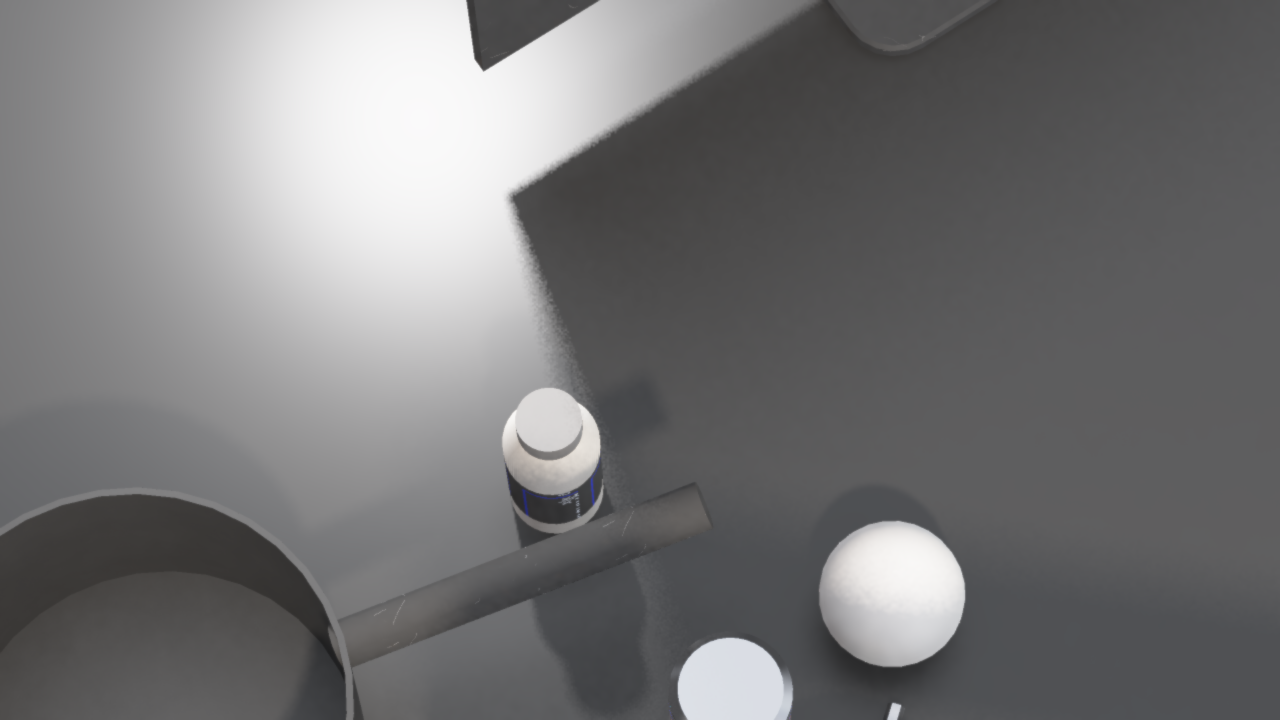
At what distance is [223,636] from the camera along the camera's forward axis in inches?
65.14

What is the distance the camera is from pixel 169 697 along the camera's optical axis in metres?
1.645

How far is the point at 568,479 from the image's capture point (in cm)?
160.5

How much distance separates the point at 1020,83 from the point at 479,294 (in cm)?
28.6

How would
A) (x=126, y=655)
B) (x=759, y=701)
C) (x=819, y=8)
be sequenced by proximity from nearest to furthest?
1. (x=759, y=701)
2. (x=126, y=655)
3. (x=819, y=8)

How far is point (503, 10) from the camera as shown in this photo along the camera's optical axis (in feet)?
5.333

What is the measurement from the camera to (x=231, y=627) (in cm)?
165.6

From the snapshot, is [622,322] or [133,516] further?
[622,322]

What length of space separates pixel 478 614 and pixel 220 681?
17.0cm

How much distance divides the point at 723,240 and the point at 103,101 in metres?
0.314

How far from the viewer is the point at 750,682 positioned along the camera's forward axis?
59.46 inches

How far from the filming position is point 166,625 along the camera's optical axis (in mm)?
1657

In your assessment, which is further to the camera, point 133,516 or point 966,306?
point 966,306

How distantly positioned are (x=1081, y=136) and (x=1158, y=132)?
3.8cm

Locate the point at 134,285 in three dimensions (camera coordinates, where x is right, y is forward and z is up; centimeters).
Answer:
(-24.4, 171.8, 3.6)

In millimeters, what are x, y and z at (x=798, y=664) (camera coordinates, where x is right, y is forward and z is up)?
(74, 1651, -141)

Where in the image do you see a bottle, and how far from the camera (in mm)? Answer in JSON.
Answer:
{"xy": [553, 461], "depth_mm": 1595}

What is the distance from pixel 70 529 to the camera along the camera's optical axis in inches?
62.61
